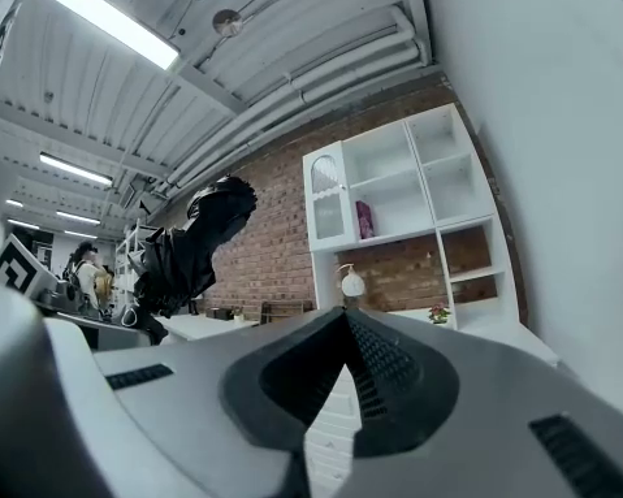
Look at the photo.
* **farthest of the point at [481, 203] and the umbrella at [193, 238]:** The point at [481, 203].
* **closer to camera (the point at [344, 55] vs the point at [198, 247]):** The point at [198, 247].
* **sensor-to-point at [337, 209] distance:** 1.109 m.
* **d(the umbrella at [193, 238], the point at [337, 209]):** 0.942 m.
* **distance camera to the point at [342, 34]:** 1.045 m.
